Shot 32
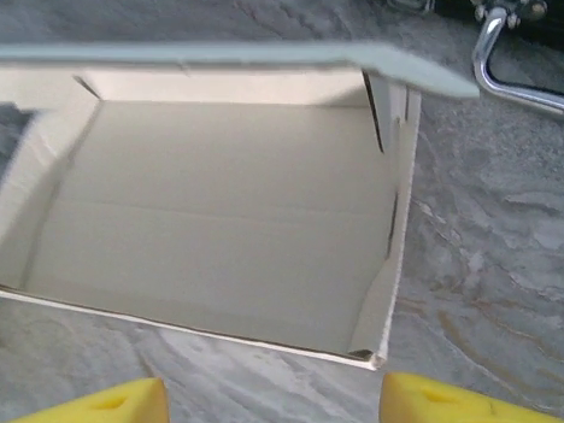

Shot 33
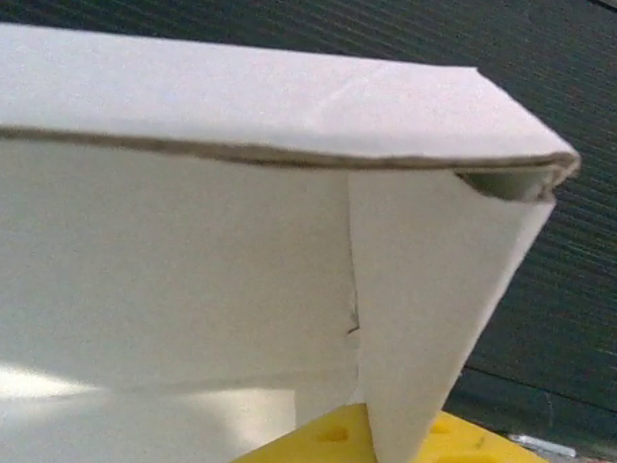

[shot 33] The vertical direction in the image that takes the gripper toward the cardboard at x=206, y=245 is up.
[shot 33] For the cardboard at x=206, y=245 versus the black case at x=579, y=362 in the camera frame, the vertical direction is up.
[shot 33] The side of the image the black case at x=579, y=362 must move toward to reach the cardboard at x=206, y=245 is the left.
